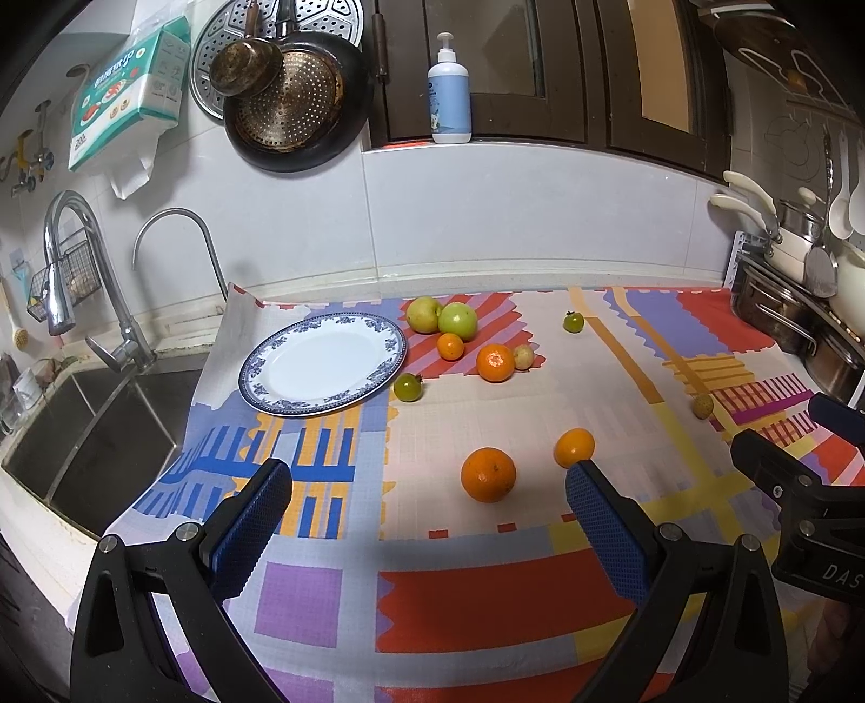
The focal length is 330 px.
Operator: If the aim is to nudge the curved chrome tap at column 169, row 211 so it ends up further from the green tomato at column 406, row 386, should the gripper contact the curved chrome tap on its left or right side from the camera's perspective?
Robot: right
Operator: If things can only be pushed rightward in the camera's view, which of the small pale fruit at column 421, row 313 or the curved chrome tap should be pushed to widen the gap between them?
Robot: the small pale fruit
